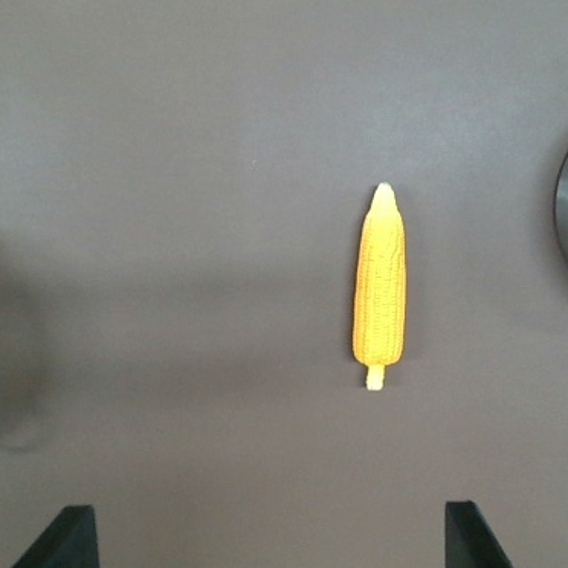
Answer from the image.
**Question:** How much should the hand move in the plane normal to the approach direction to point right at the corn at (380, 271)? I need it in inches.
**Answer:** You'd move 3.2 in to the right and 1.5 in up.

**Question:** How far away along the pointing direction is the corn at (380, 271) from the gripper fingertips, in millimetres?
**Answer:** Estimated 419 mm.

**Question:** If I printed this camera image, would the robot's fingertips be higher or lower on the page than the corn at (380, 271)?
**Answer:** In the camera image, the robot's fingertips appear lower than the corn at (380, 271).

